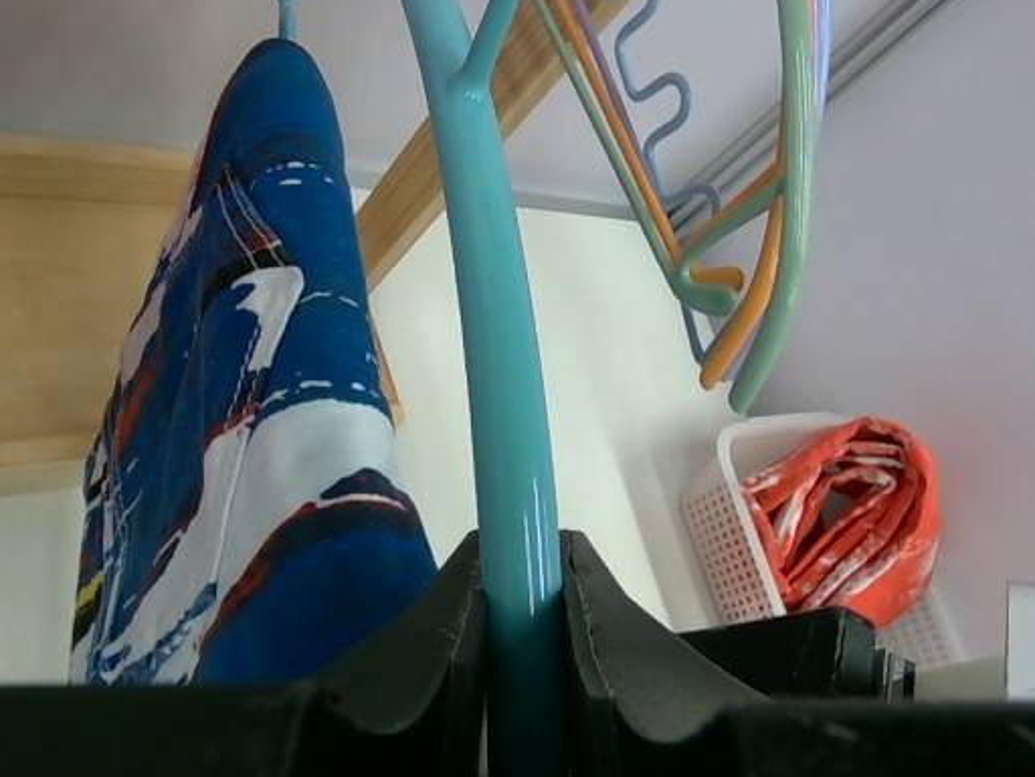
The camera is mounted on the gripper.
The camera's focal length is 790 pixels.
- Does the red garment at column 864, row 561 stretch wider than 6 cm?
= Yes.
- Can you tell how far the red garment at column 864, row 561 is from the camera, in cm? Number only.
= 69.1
